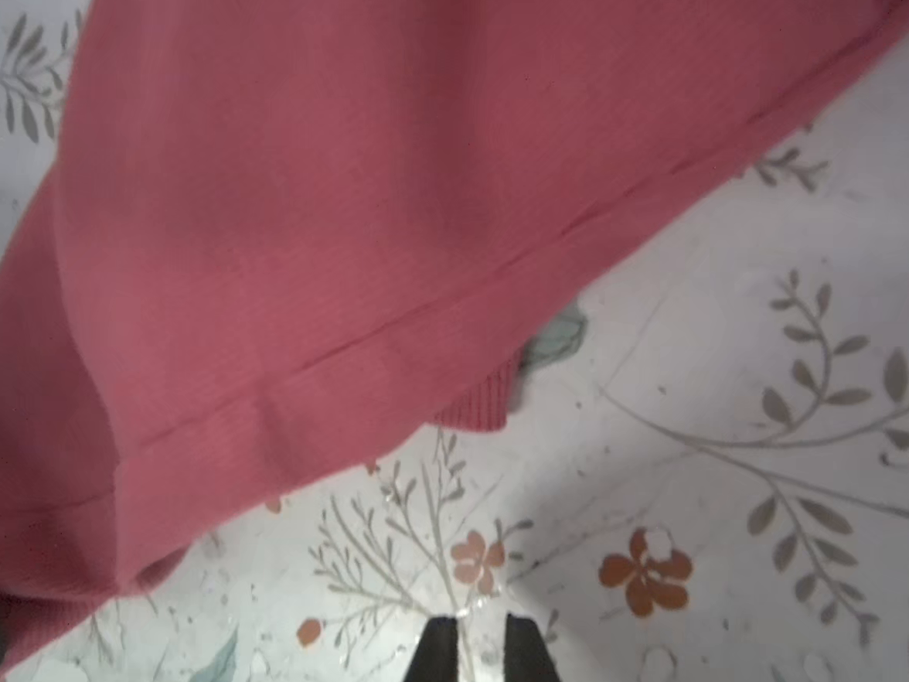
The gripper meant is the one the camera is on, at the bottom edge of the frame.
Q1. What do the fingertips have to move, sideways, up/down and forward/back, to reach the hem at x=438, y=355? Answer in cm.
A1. 0.7 cm to the left / 4.4 cm up / 2.4 cm forward

